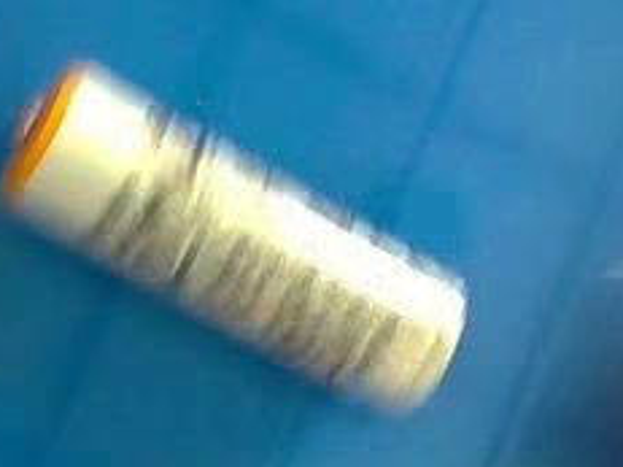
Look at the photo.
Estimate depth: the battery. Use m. 0.105
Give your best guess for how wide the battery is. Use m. 0.017
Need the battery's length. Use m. 0.052
